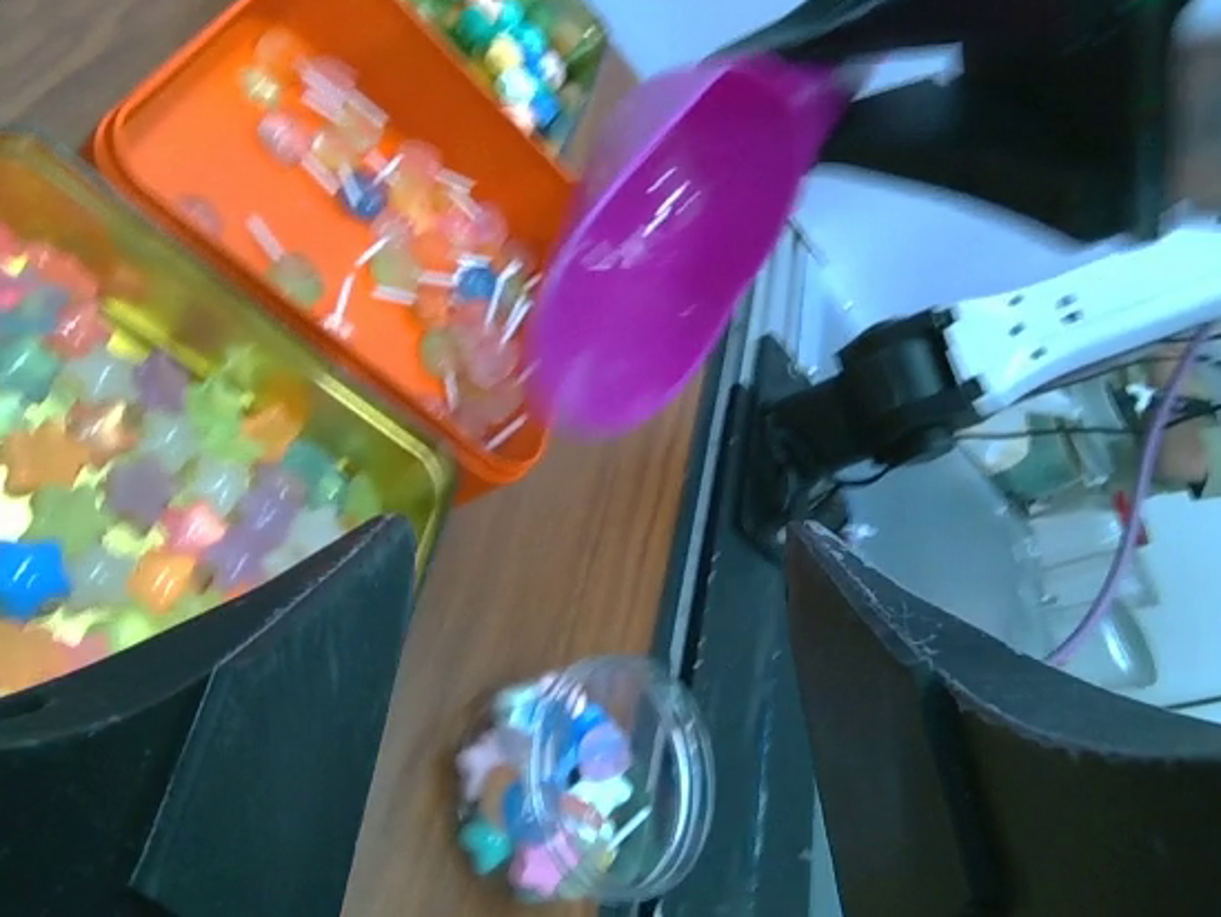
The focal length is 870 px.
Prompt: I need the length of the purple scoop at (x=702, y=160). Answer in cm. Return JSON.
Response: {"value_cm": 10.5}

Prompt: Depth of the purple scoop at (x=702, y=160) from the viewer (cm)? Return JSON.
Response: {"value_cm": 22.8}

Prompt: What distance separates the orange tray from the camera (cm)? Return JSON.
Response: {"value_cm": 33.0}

Prompt: How far apart, point to point, are the gold tin at (x=165, y=300) and the orange tray at (x=178, y=138) (cm)? Return JSON.
Response: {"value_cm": 9.4}

Prompt: From the camera, how far is the gold tin at (x=165, y=300) (cm)? Return JSON.
Response: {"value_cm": 27.2}

